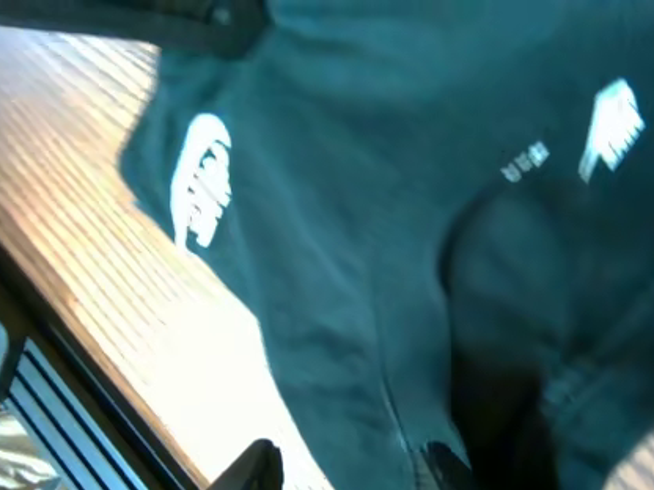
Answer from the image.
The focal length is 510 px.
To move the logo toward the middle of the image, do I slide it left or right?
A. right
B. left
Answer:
A. right
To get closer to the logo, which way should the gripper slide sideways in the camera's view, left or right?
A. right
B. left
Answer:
B. left
